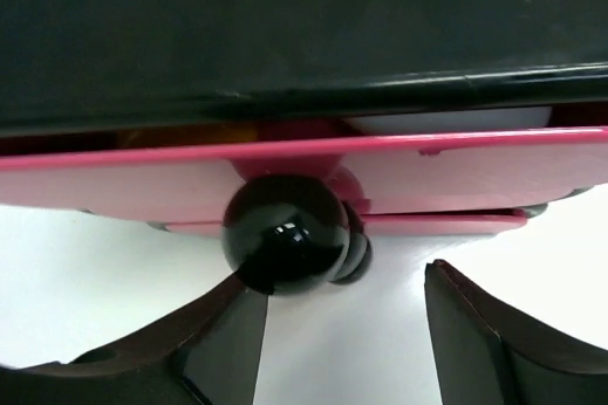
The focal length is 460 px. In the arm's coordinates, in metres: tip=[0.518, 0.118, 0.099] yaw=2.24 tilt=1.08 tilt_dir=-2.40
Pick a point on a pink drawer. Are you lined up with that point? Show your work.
Pink drawer: at (325, 166)
Spot straight below the gripper: (346, 269)
Gap right in the picture ~ 0.003 m
Gap up in the picture ~ 0.018 m
Picture right, in the arm's axes = (cos(yaw), sin(yaw)) = (cos(2.24), sin(2.24)) = (-0.620, 0.784)
Picture up, in the arm's axes = (-sin(yaw), cos(yaw)) = (-0.784, -0.620)
Move = gap right * picture right + gap up * picture up = 0.003 * (-0.620, 0.784) + 0.018 * (-0.784, -0.620) = (-0.016, -0.009) m
New position = tip + move = (0.518, 0.118) + (-0.016, -0.009) = (0.502, 0.109) m
Length of the move = sqrt((-0.016)**2 + (-0.009)**2) = 0.018 m
Lined up (within 0.02 m)? 0.018 < 0.02, so yes
